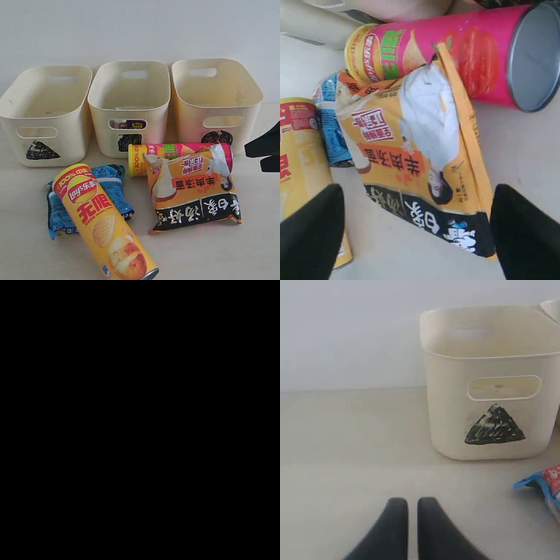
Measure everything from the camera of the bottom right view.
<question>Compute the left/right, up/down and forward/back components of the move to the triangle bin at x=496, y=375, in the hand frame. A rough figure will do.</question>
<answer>9 centimeters right / 0 centimeters up / 28 centimeters forward</answer>
